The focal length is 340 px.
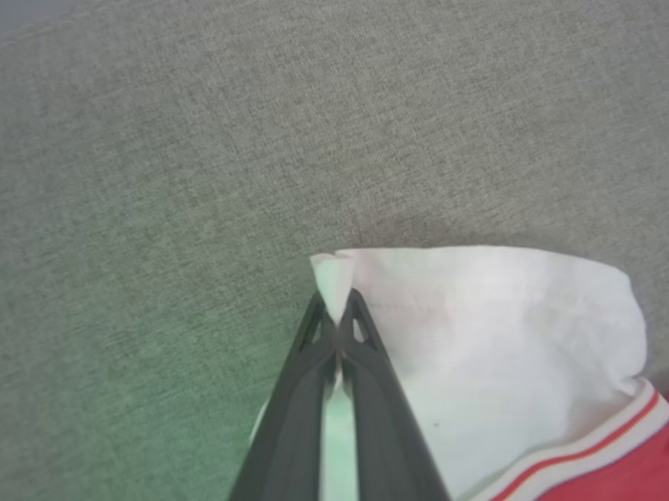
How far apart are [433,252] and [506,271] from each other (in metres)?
0.03

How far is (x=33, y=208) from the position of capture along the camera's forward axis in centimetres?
10.5

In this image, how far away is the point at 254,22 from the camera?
0.11 m

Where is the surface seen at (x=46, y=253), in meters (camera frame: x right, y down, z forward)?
(-0.089, 0.001, 0.105)

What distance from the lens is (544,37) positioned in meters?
0.12

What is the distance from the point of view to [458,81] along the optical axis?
117 millimetres

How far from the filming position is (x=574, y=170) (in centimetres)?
12.0

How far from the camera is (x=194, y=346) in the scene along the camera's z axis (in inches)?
4.33

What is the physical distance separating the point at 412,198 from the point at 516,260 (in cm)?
3.9

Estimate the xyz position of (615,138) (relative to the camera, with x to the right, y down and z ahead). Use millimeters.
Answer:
(106, -42, 122)

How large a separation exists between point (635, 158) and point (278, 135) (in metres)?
0.14

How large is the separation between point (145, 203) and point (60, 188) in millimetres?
26

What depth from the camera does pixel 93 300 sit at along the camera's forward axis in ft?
0.35

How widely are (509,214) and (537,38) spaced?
0.220 ft

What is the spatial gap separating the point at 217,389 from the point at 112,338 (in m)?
0.04

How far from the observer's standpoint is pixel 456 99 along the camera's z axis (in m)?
0.12

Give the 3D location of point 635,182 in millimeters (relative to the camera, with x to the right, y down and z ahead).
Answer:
(116, -26, 125)

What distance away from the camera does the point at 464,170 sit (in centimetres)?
11.7
